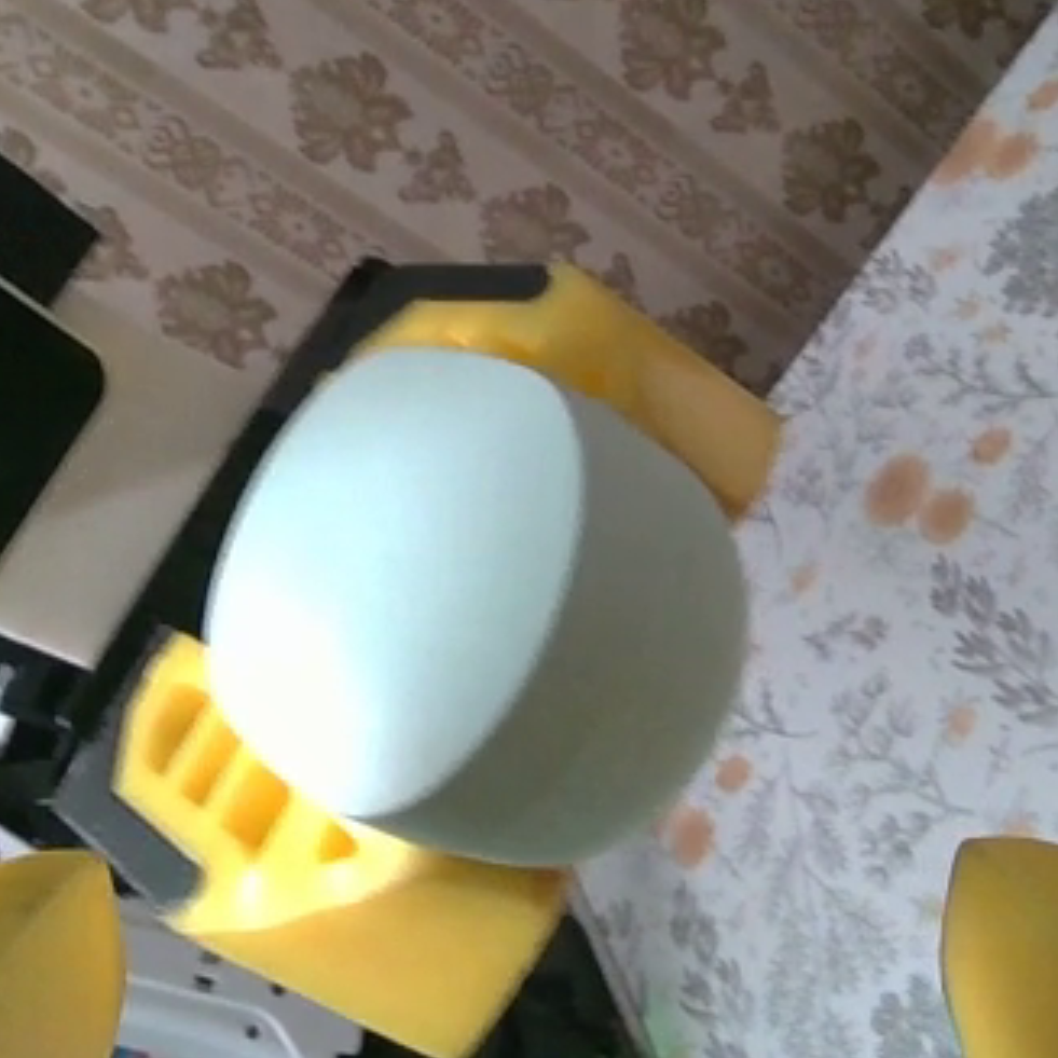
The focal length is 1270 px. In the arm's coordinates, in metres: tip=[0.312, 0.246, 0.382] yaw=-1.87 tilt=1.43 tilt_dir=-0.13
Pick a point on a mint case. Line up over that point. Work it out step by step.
Mint case: pixel (477, 603)
Going straight down, the gripper lands: right of the picture
Gap right in the picture ≈ 0.007 m, after correcting for the viewing angle (in raw pixels, the point is left of the landing spot)
Gap up in the picture ≈ 0.019 m
Picture right, in the arm's axes = (cos(yaw), sin(yaw)) = (cos(-1.87), sin(-1.87)) = (-0.295, -0.956)
Picture up, in the arm's axes = (-sin(yaw), cos(yaw)) = (0.956, -0.295)
Move = gap right · picture right + gap up · picture up = 0.007 · (-0.295, -0.956) + 0.019 · (0.956, -0.295) = (0.016, -0.012) m
Target = tip + move = (0.312, 0.246) + (0.016, -0.012) = (0.328, 0.234) m
Length of the move = √(0.016² + (-0.012)²) = 0.02000 m
Lined up before the move (within 0.02 m)? 0.02000 ≥ 0.02, so no
